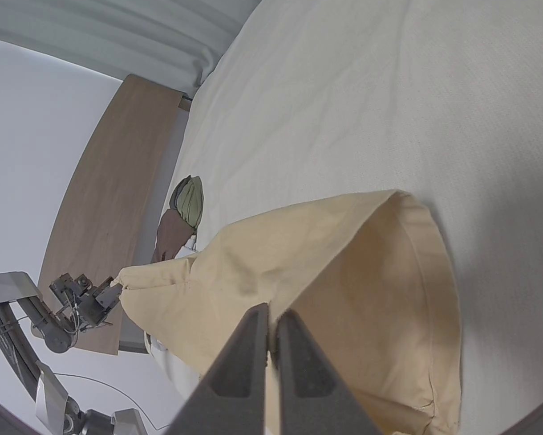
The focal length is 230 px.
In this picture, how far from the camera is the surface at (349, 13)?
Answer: 10.2 in
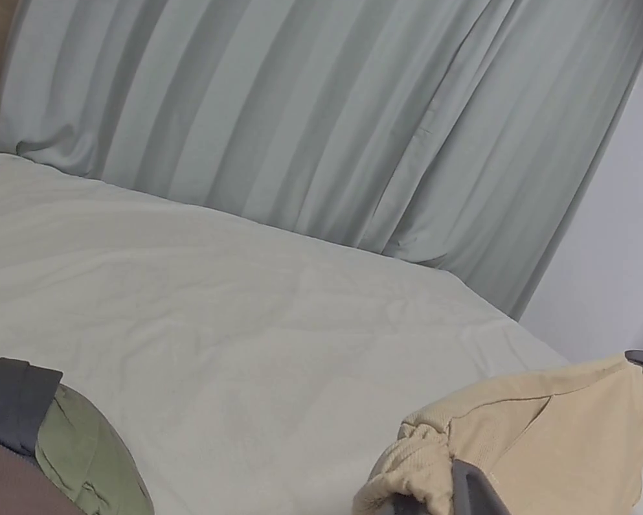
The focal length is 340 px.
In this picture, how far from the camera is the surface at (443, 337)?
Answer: 32.0 in
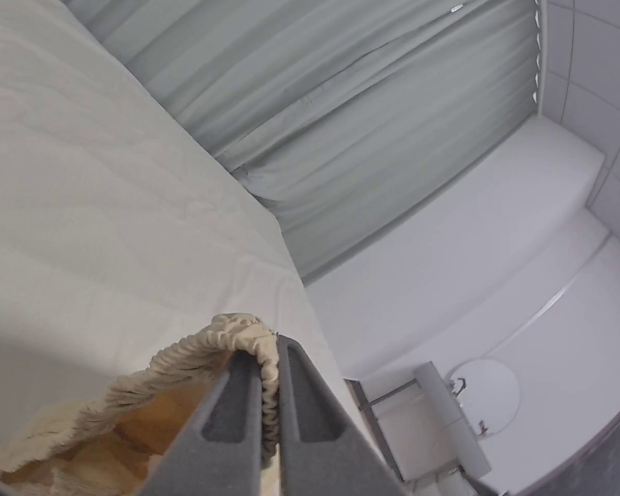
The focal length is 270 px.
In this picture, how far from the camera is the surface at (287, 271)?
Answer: 50.4 in
